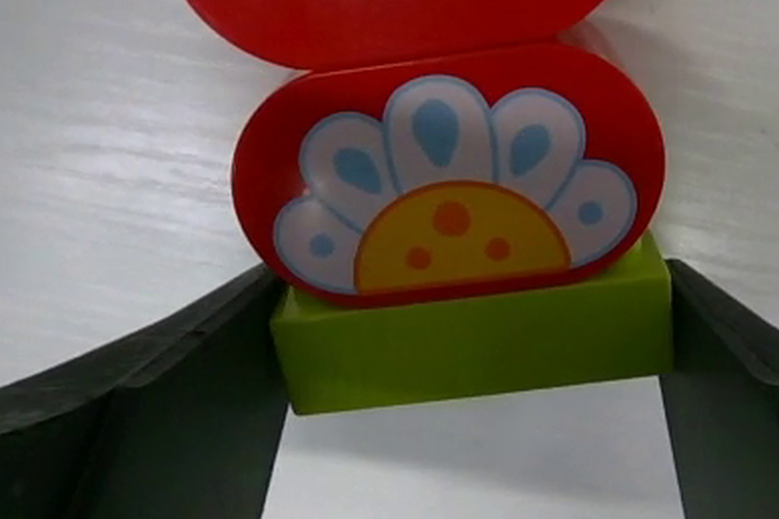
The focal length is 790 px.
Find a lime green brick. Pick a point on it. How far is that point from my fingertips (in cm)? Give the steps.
Where the fingertips would meet: pixel (476, 276), depth: about 14.9 cm
Lime green brick: pixel (598, 330), depth: about 12.4 cm
Ahead = object depth - fingertip depth = 12.4 - 14.9 = -2.5 cm
Right of the fingertips: about 2.0 cm
Down from the fingertips: about 0.5 cm
Distance = sqrt(ahead^2 + right^2 + down^2) = sqrt((-2.5)^2 + 2.0^2 + 0.5^2) = 3.2 cm
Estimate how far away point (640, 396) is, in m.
0.168
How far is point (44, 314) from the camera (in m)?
0.155
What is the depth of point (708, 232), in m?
0.153
